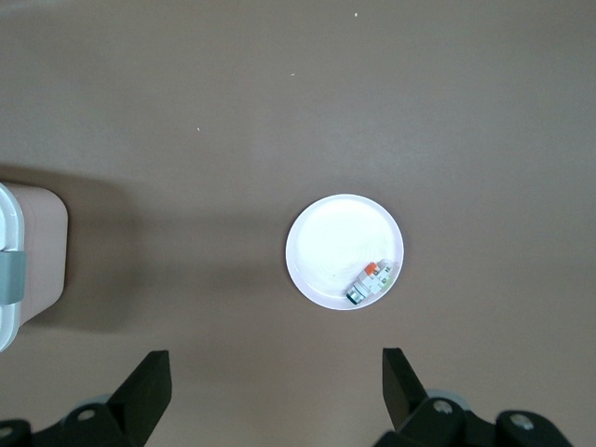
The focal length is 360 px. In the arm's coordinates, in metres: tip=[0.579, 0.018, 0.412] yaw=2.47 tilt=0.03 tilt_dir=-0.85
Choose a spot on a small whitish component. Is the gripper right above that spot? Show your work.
Small whitish component: pixel (373, 278)
Spot straight below the gripper: (298, 234)
Gap right in the picture ≈ 0.114 m
Gap up in the picture ≈ -0.066 m
Picture right, in the arm's axes = (cos(yaw), sin(yaw)) = (cos(2.47), sin(2.47)) = (-0.783, 0.622)
Picture up, in the arm's axes = (-sin(yaw), cos(yaw)) = (-0.622, -0.783)
Move = gap right * picture right + gap up * picture up = 0.114 * (-0.783, 0.622) + (-0.066) * (-0.622, -0.783) = (-0.048, 0.123) m
Goal = tip + move = (0.579, 0.018) + (-0.048, 0.123) = (0.531, 0.141) m
Distance to move = sqrt((-0.048)^2 + 0.123^2) = 0.132 m
Lined up (within 0.02 m)? 0.132 >= 0.02, so no
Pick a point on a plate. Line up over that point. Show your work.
Plate: pixel (345, 233)
Spot straight below the gripper: (298, 234)
Gap right in the picture ≈ 0.073 m
Gap up in the picture ≈ 0.001 m
Picture right, in the arm's axes = (cos(yaw), sin(yaw)) = (cos(2.47), sin(2.47)) = (-0.783, 0.622)
Picture up, in the arm's axes = (-sin(yaw), cos(yaw)) = (-0.622, -0.783)
Move = gap right * picture right + gap up * picture up = 0.073 * (-0.783, 0.622) + 0.001 * (-0.622, -0.783) = (-0.058, 0.045) m
Goal = tip + move = (0.579, 0.018) + (-0.058, 0.045) = (0.521, 0.063) m
Distance to move = sqrt((-0.058)^2 + 0.045^2) = 0.073 m
Lined up before the move (within 0.02 m)? 0.073 >= 0.02, so no
